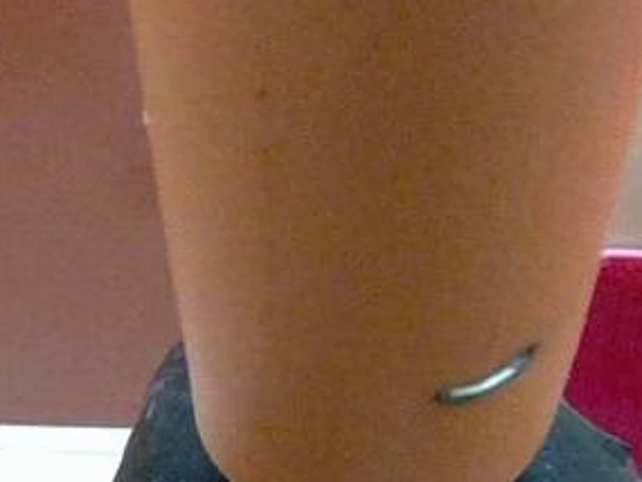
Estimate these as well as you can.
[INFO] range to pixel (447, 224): 2.3 inches
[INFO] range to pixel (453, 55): 2.1 inches
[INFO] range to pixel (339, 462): 2.3 inches
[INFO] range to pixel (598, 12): 2.1 inches
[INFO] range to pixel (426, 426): 2.2 inches
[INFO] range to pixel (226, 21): 2.2 inches
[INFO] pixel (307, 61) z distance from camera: 2.1 inches
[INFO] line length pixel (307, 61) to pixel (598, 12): 0.7 inches
